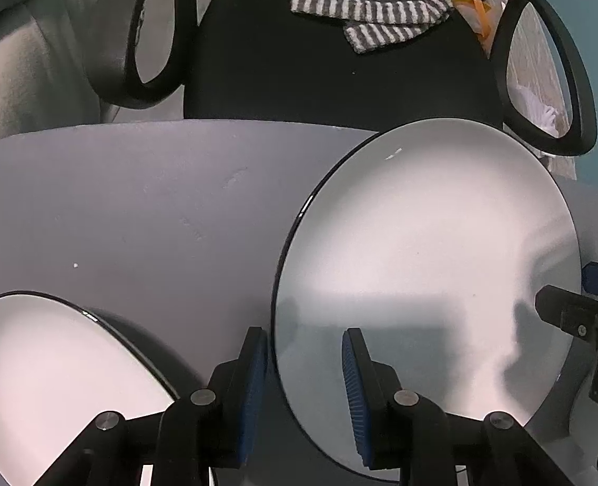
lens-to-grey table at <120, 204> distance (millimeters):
146
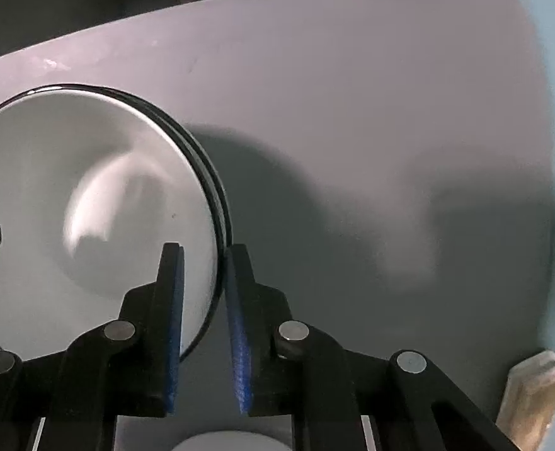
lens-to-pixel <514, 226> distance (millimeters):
194
